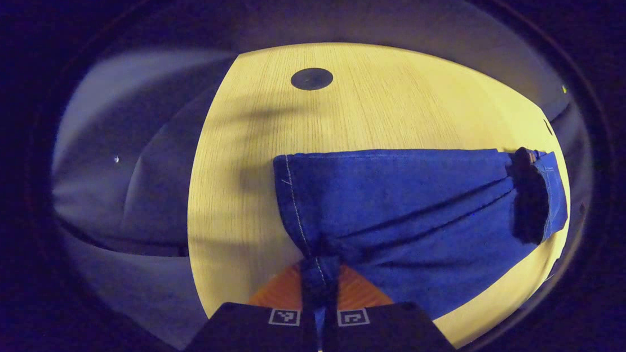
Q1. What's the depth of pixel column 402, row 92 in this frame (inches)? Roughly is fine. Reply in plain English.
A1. The depth of pixel column 402, row 92 is 8 in.

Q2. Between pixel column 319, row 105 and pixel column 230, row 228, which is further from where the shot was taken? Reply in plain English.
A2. Between pixel column 230, row 228 and pixel column 319, row 105, the greater distance from the camera belongs to pixel column 319, row 105.

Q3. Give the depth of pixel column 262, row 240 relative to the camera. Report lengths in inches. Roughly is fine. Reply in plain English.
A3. Seen from the camera, pixel column 262, row 240 lies at a depth of 6 in.

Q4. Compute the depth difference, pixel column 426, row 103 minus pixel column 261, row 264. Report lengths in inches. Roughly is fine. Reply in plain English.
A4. Compared with pixel column 261, row 264, pixel column 426, row 103 is farther from the lens by 2 in.

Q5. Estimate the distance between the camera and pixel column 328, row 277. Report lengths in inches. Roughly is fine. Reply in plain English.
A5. From the look of it, pixel column 328, row 277 is 4 in from the camera.

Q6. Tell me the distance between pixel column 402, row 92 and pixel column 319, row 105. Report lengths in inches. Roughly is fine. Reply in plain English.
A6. The real-world distance between pixel column 402, row 92 and pixel column 319, row 105 is approximately 5 in.

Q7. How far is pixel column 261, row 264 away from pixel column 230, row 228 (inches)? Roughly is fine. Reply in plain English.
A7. Taking depth into account, pixel column 261, row 264 and pixel column 230, row 228 are 2 in apart.

